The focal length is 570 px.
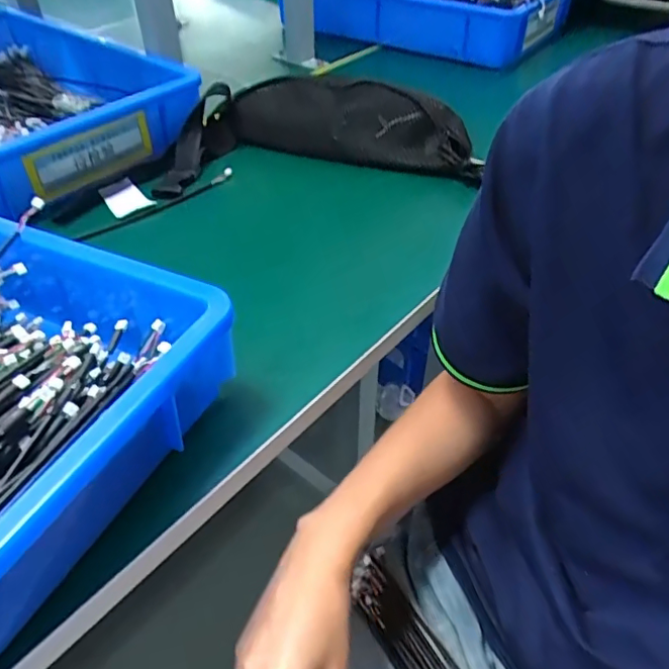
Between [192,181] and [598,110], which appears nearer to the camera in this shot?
[598,110]

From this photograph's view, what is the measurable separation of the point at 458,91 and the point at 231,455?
0.651m

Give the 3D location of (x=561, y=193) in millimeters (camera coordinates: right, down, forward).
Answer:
(108, -67, 270)

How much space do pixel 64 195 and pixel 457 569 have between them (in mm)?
497

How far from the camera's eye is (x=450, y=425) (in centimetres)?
41.9

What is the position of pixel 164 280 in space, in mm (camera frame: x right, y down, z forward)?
(-105, -33, 351)

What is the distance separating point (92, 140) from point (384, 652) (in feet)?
1.742

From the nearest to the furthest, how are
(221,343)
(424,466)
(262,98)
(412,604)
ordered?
(221,343) → (424,466) → (412,604) → (262,98)

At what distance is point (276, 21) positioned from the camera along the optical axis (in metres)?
1.376

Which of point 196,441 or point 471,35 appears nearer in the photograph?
point 196,441

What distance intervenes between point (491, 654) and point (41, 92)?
2.752 ft

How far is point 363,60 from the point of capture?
83.2 cm

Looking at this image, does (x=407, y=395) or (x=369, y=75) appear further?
(x=407, y=395)

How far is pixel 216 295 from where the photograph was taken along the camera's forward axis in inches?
13.05

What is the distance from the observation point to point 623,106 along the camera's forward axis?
25.4cm

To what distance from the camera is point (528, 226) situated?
11.32 inches

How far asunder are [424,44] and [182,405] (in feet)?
2.375

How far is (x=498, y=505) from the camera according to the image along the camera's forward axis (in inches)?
17.20

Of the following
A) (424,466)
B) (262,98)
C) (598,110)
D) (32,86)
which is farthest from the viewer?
(32,86)

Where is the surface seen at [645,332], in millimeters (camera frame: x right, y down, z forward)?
(146, -1, 267)

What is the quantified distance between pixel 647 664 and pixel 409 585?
0.582 ft

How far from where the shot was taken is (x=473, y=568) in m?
0.455

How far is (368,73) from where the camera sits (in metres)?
0.815
